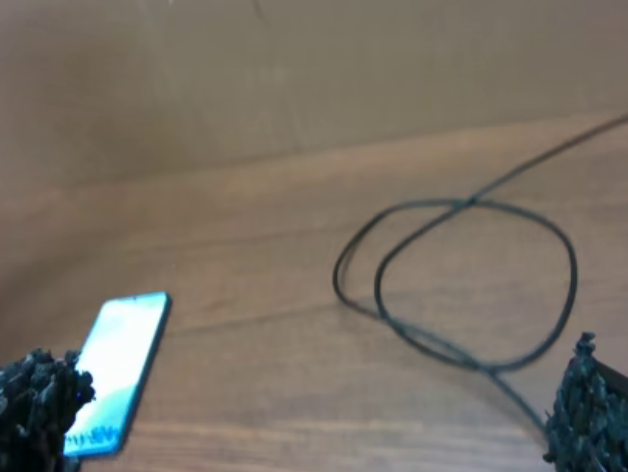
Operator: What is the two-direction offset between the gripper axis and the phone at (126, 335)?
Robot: 18.2 centimeters left; 24.1 centimeters down.
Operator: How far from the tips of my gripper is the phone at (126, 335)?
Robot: About 42.4 centimeters.
